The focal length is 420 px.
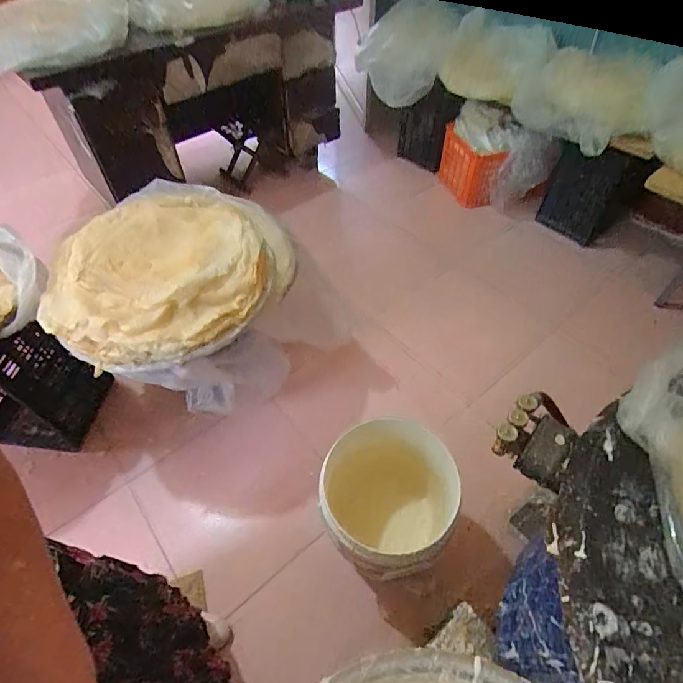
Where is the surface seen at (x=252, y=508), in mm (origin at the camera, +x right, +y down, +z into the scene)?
(-266, 501, 1272)

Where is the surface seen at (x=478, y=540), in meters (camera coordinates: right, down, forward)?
(0.362, 0.526, 1.119)

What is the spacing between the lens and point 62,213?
2034mm

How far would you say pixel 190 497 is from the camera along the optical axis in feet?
4.26

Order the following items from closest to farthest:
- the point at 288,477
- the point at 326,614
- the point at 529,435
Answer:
the point at 529,435 < the point at 326,614 < the point at 288,477

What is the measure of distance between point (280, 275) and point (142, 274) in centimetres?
35.0

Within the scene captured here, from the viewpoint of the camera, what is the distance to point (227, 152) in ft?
7.18

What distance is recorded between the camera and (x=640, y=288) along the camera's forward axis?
1716 mm

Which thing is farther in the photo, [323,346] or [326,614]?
[323,346]

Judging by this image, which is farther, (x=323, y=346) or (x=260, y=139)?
(x=260, y=139)

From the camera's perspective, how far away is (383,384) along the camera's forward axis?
1439mm

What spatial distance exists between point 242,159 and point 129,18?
35.67 inches

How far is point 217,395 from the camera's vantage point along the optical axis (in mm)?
1080

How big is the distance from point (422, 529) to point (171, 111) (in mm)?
1770

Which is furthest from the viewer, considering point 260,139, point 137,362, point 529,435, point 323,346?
point 260,139

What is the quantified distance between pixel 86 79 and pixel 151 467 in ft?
4.28

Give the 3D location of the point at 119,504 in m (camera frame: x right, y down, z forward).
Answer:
(-0.666, 0.488, 1.274)

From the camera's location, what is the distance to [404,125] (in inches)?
101.77

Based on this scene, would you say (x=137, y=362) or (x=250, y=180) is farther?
(x=250, y=180)

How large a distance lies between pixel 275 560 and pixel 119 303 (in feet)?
2.62

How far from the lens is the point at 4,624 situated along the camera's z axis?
0.29m

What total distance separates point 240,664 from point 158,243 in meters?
1.08

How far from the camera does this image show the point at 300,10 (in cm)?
149.8
